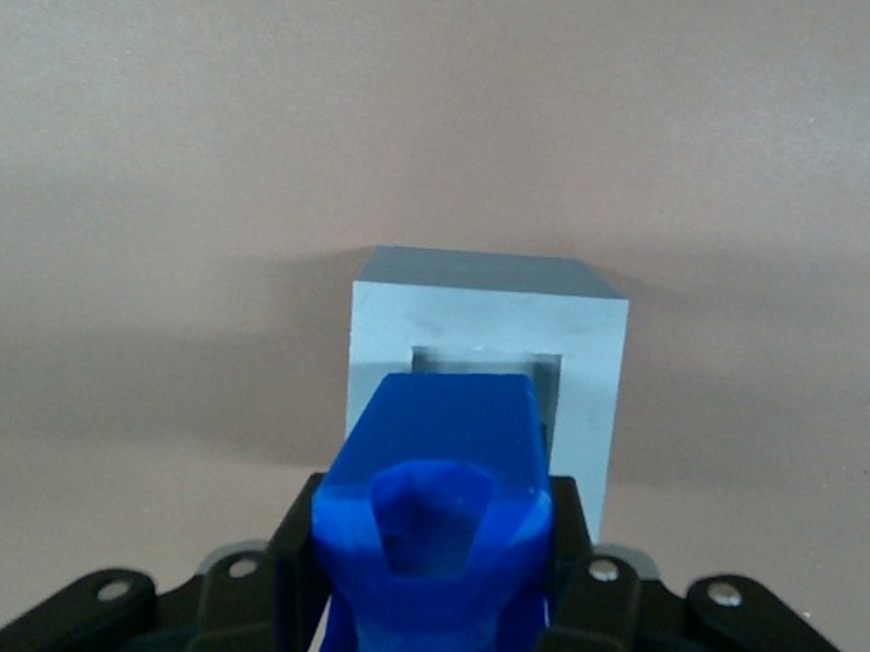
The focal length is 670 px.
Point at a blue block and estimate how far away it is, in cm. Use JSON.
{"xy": [434, 499], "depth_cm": 14.1}
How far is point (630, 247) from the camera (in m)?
0.30
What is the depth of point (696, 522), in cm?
32.9
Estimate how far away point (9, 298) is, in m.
0.28
